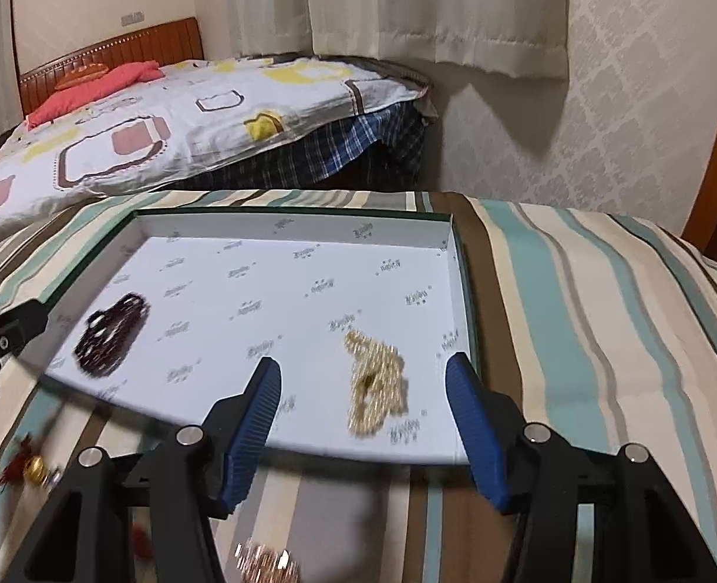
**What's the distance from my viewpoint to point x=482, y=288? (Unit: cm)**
26.8

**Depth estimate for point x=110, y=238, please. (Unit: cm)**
29.6

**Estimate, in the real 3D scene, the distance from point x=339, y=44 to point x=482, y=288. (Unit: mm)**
991

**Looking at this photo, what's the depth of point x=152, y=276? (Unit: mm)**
295

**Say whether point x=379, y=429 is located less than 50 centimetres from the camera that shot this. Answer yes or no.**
yes

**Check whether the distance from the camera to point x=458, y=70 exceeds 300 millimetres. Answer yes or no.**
yes

